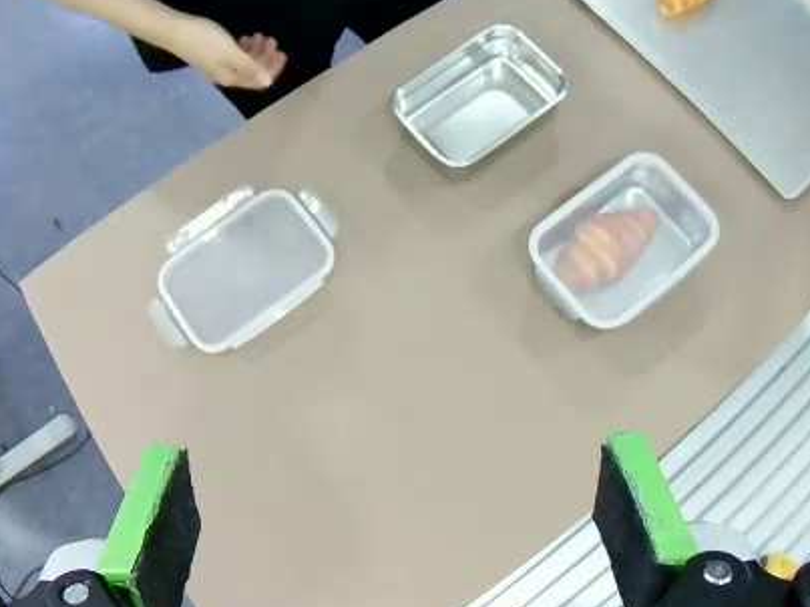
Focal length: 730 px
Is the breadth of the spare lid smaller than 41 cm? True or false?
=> True.
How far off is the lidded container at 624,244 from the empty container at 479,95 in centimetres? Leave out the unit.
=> 25.3
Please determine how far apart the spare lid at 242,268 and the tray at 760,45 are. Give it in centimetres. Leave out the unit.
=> 73.1
